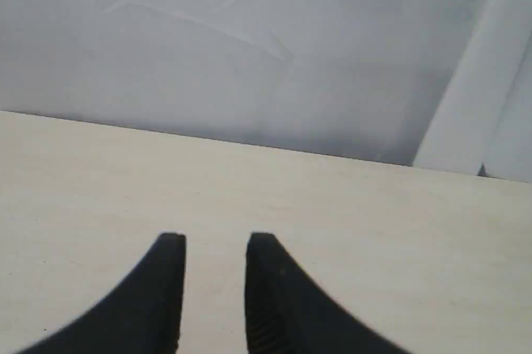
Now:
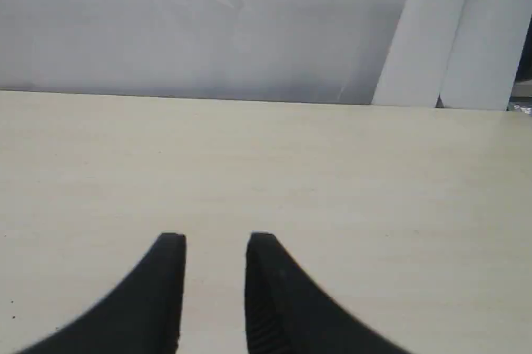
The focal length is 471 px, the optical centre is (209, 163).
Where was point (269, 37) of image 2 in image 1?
[315, 91]
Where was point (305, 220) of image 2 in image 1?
[340, 279]
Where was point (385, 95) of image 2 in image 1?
[427, 158]
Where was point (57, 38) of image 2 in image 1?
[111, 74]
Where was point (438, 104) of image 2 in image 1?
[481, 173]
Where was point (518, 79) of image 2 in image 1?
out of view
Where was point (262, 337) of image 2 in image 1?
on the gripper
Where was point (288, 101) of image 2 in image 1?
[328, 154]
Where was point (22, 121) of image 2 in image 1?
[69, 149]
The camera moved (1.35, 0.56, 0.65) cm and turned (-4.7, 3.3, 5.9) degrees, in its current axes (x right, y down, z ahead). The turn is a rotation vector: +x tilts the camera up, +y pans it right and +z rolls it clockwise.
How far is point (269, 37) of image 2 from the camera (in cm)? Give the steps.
Same point in image 1: (315, 91)
Lens distortion: small
Without the rotation = (315, 91) rotated by (4.7, -3.3, -5.9) degrees = (278, 43)
Shift in x = 278 - 269 = 9 px, too small to triangulate
Depth ≈ 66.0 cm
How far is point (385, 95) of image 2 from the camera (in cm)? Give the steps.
Same point in image 1: (427, 158)
Lens distortion: small
Without the rotation = (427, 158) rotated by (4.7, -3.3, -5.9) degrees = (393, 99)
Shift in x = 393 - 385 = 8 px, too small to triangulate
Depth ≈ 71.1 cm
